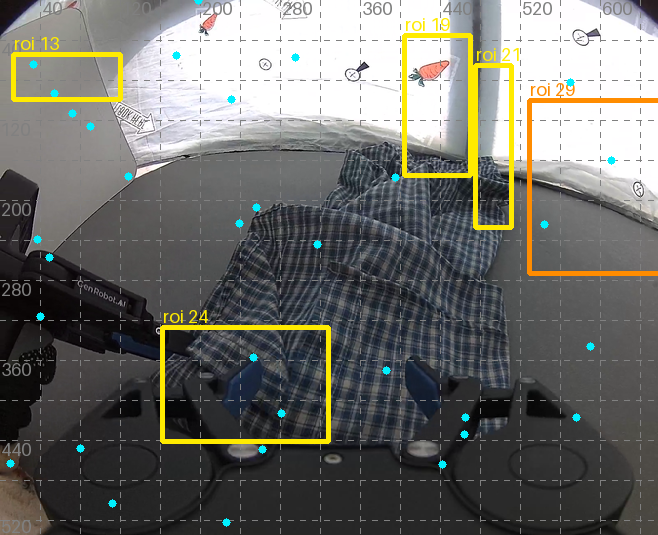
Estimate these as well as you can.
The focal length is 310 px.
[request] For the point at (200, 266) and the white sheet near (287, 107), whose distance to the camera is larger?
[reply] white sheet near (287, 107)
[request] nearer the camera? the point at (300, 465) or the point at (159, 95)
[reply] point at (300, 465)
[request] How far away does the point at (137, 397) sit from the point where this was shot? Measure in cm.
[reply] 7.0
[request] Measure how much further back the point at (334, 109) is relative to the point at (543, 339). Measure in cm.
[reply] 28.7
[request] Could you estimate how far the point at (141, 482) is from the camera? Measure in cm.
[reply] 3.9
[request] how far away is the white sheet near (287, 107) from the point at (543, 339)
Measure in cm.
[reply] 59.6
